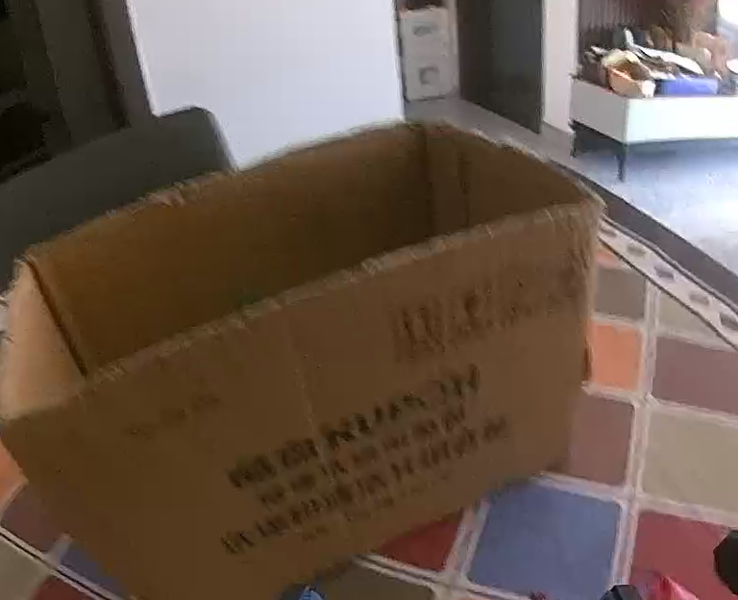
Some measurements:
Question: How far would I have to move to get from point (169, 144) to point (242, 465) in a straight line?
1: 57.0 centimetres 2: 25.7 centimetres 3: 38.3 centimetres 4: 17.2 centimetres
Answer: 1

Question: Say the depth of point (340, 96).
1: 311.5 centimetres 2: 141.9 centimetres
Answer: 2

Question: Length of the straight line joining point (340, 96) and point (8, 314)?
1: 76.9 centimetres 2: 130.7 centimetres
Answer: 2

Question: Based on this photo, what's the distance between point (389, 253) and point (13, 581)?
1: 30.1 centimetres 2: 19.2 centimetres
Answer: 1

